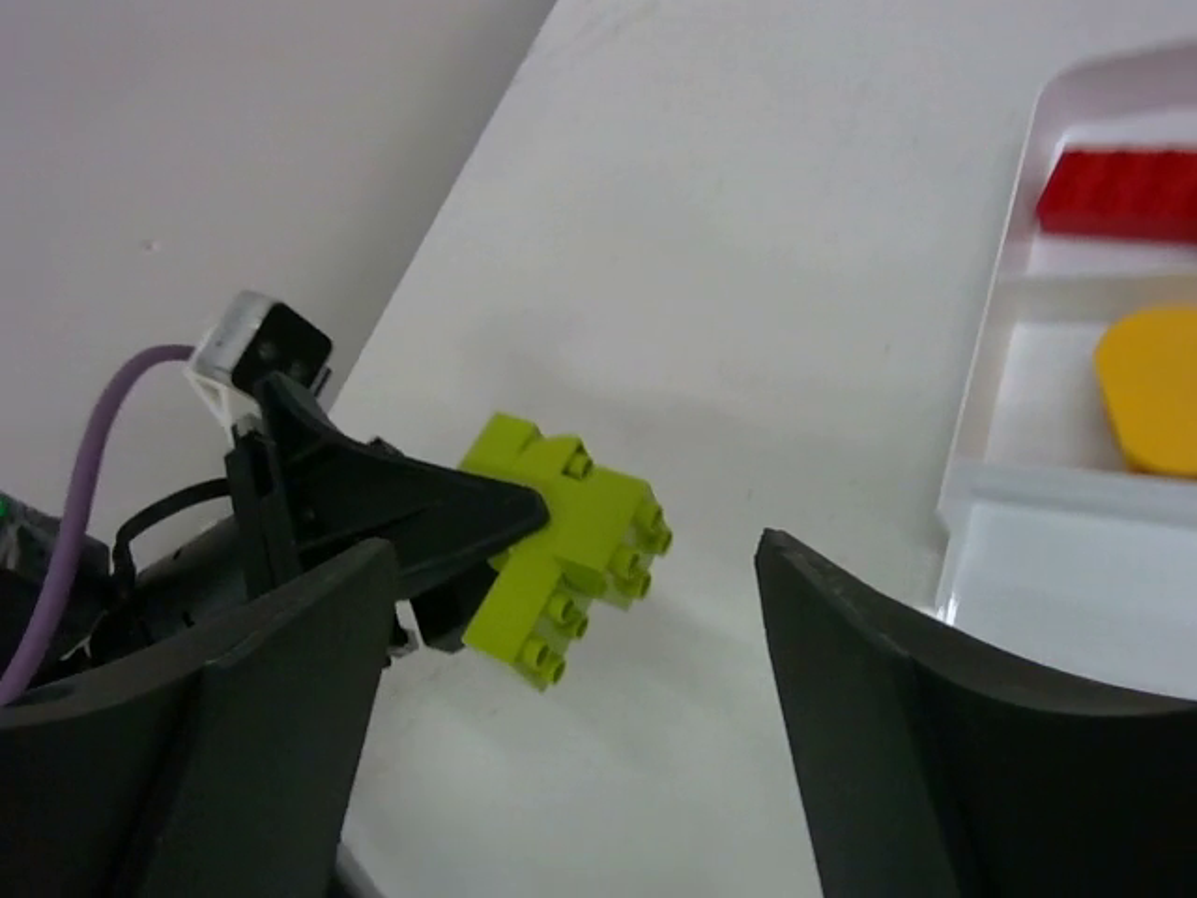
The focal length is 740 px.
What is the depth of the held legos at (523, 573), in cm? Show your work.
Physical span ≈ 6.8 cm
Endpoints: (474, 648), (594, 465)
Span in the image = √((594 - 474)² + (648 - 465)²) = 219 px
Depth = focal length × physical span / span in the image = 740 × 6.8 / 219 = 23.0 cm
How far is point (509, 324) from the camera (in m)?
0.529
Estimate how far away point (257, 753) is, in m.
0.090
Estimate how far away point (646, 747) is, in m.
0.339
